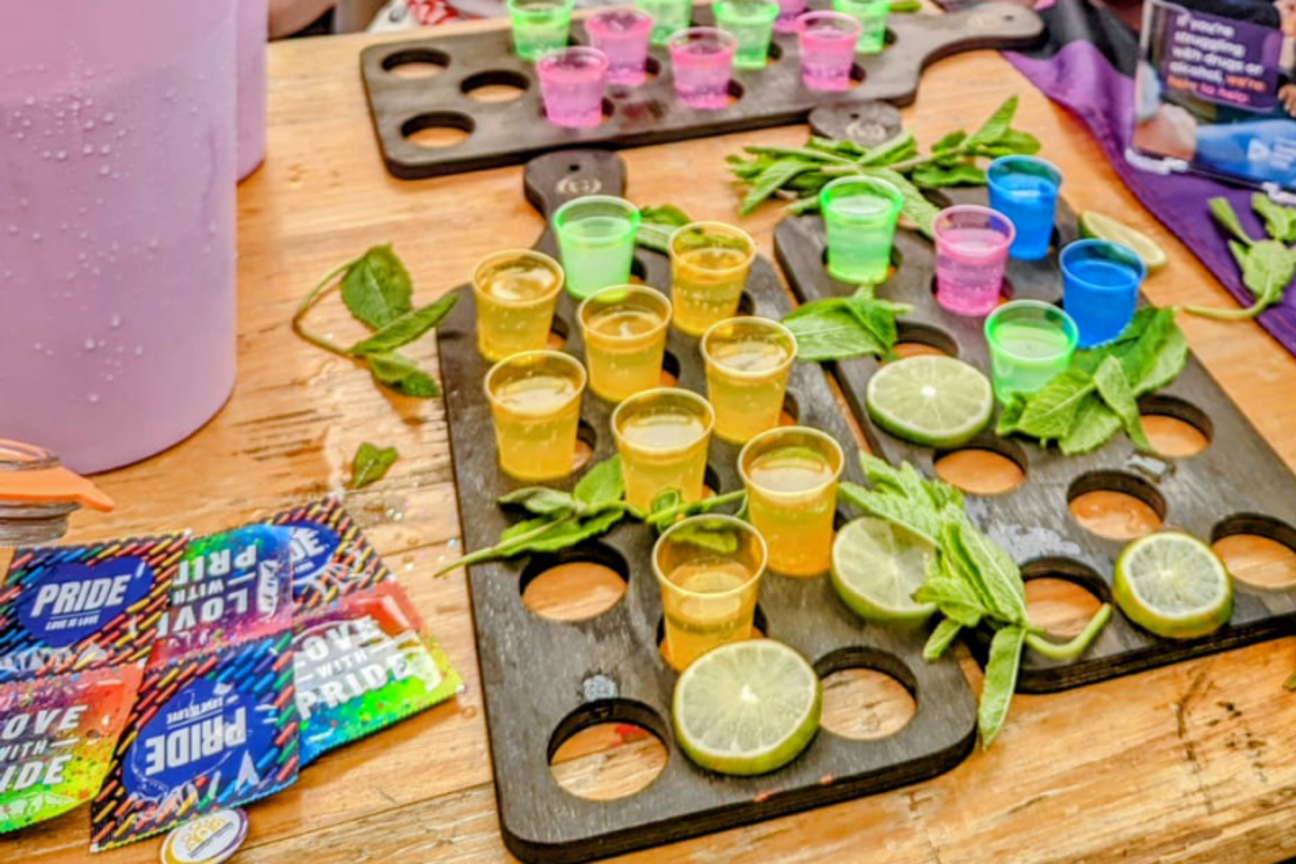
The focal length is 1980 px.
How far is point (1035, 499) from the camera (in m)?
0.72
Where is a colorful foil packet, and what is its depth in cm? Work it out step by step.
Pixel: (201, 740)
Opposite edges: (92, 840), (290, 661)
Span in pixels = √((290 − 92)² + (840 − 661)²) = 267 px
Physical span ≈ 8.4 cm
Depth = focal length × physical span ÷ span in pixels = 1980 × 8.4 ÷ 267 = 62.3 cm
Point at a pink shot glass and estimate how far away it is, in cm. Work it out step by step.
Pixel: (970, 258)
Opposite edges: (967, 315), (974, 206)
Span in pixels = √((974 − 967)² + (315 − 206)²) = 109 px
Physical span ≈ 4.5 cm
Depth = focal length × physical span ÷ span in pixels = 1980 × 4.5 ÷ 109 = 81.7 cm
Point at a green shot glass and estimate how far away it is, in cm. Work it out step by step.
Pixel: (858, 227)
Opposite edges: (855, 282), (864, 178)
Span in pixels = √((864 − 855)² + (282 − 178)²) = 104 px
Physical span ≈ 4.4 cm
Depth = focal length × physical span ÷ span in pixels = 1980 × 4.4 ÷ 104 = 83.8 cm
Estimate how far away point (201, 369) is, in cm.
74.3
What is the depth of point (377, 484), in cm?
73.3
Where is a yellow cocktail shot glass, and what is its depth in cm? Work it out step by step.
Pixel: (708, 584)
Opposite edges: (685, 667), (721, 515)
Span in pixels = √((721 − 685)² + (667 − 515)²) = 156 px
Physical span ≈ 5.2 cm
Depth = focal length × physical span ÷ span in pixels = 1980 × 5.2 ÷ 156 = 66.0 cm
